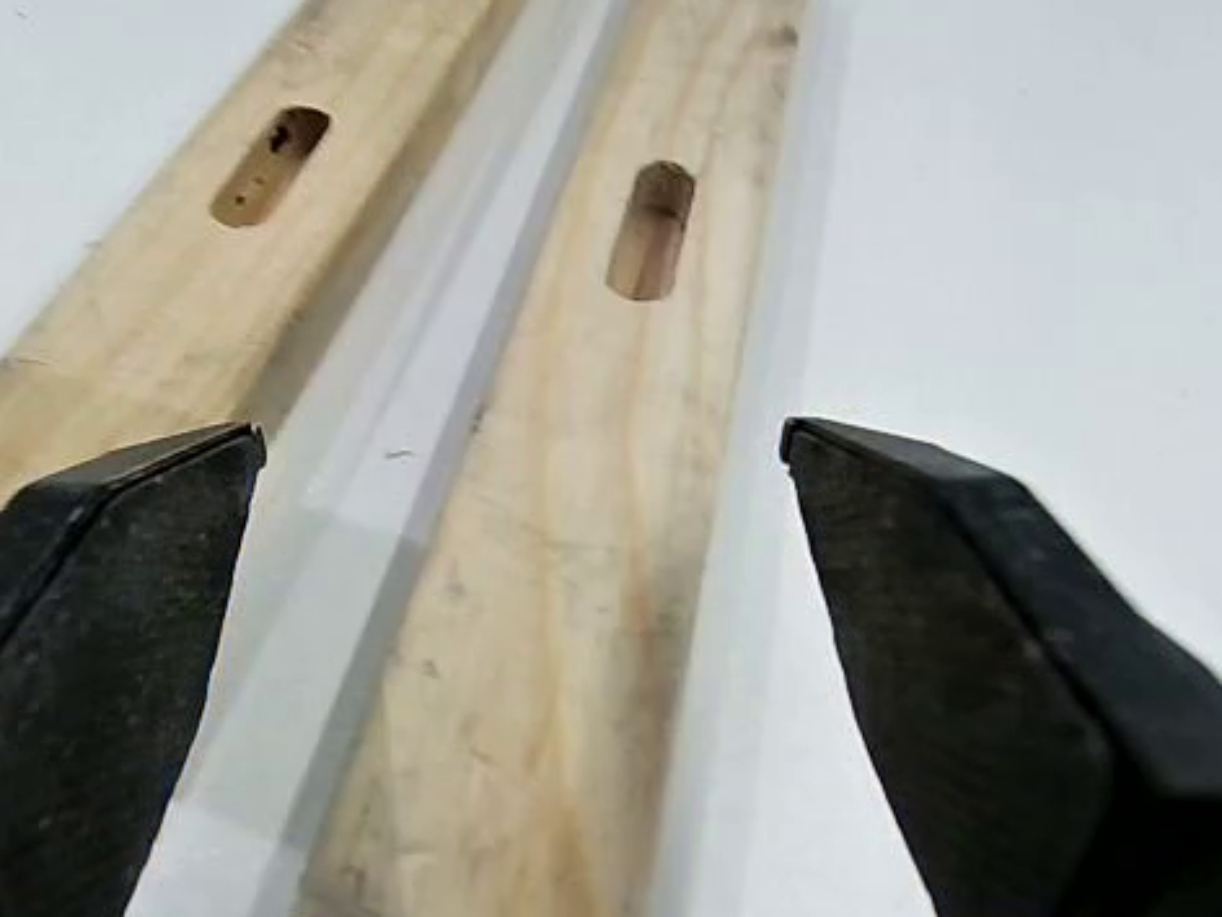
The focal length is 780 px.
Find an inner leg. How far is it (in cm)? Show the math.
Position in the image: (226, 273)
Endpoints: (84, 261), (260, 409)
Span in pixels = √((260 - 84)² + (409 - 261)²) = 230 px
Physical span ≈ 3.8 cm
Distance from the camera = focal length · physical span / span in pixels = 780 · 3.8 / 230 = 12.9 cm
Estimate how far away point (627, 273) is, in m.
0.136
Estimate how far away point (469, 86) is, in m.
0.166
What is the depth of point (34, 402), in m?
0.114
